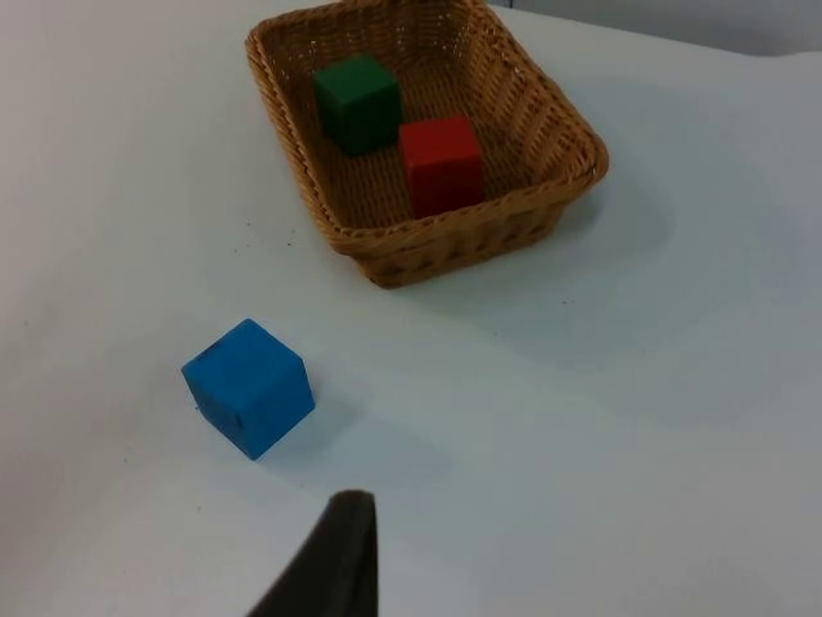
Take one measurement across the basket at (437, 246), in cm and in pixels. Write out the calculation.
True span ≈ 19.5 cm
Edge pixels: (293, 173), (545, 74)
Span in pixels = sqrt((545 - 293)^2 + (173 - 74)^2) = 271 px
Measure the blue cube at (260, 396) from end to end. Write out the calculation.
True span ≈ 6.7 cm
Edge pixels: (214, 342), (289, 431)
Span in pixels = sqrt((289 - 214)^2 + (431 - 342)^2) = 116 px
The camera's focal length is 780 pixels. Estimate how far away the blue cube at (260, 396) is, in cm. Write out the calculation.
Depth = focal length * true span / span in pixels = 780 * 6.7 / 116 = 45.1 cm
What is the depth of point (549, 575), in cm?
39.5
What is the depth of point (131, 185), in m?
0.62
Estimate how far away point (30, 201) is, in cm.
61.5
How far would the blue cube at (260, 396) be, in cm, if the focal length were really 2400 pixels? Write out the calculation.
Depth = focal length * true span / span in pixels = 2400 * 6.7 / 116 = 138.6 cm
